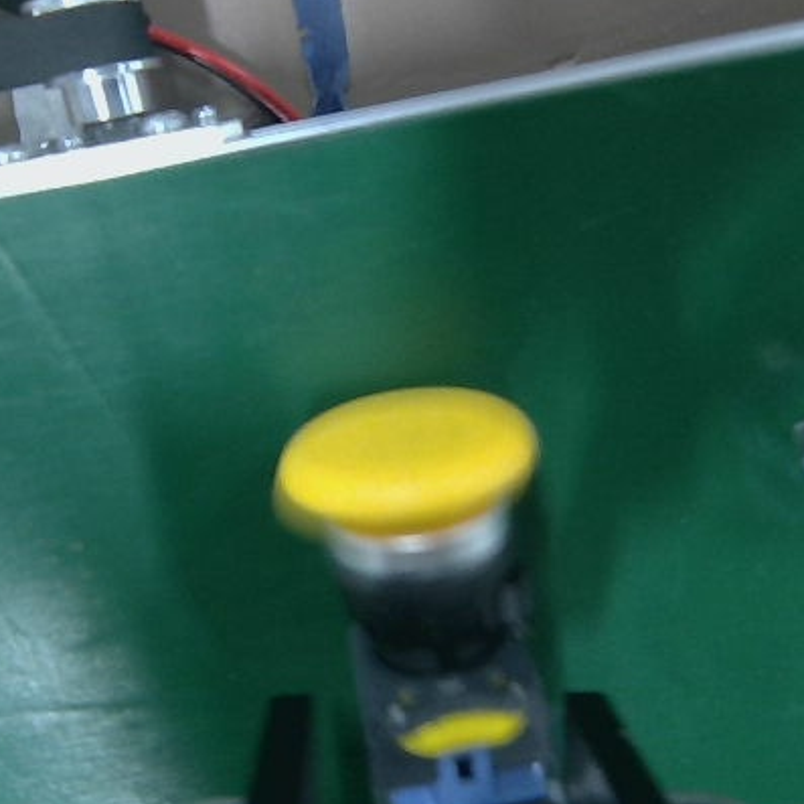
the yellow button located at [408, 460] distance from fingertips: 5.5 cm
